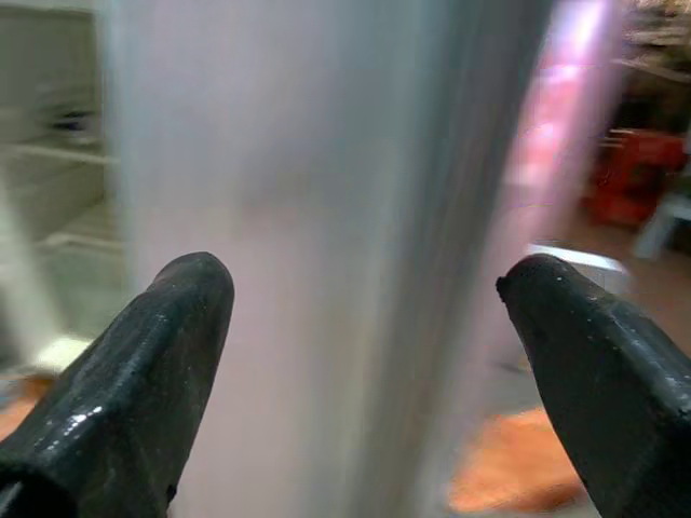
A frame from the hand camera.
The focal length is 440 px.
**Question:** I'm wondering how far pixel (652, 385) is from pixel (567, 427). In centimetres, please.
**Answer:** About 2.0 centimetres.

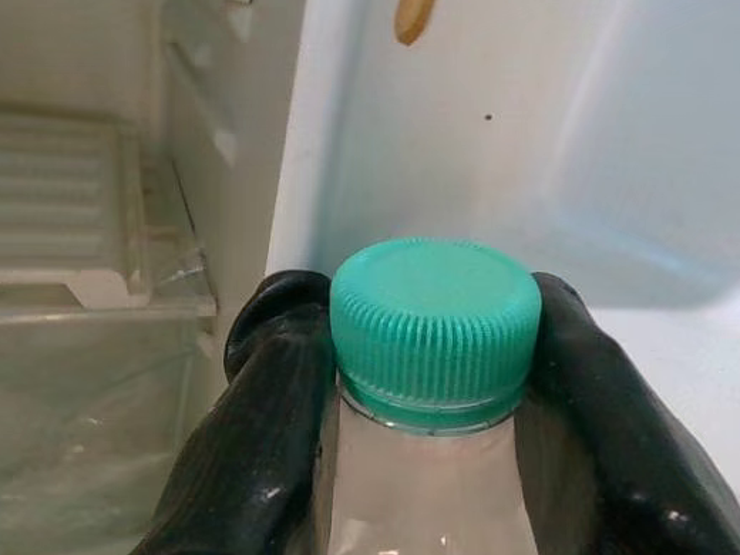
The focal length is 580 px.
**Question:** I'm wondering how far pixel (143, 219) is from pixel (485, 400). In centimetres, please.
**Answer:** About 33.6 centimetres.

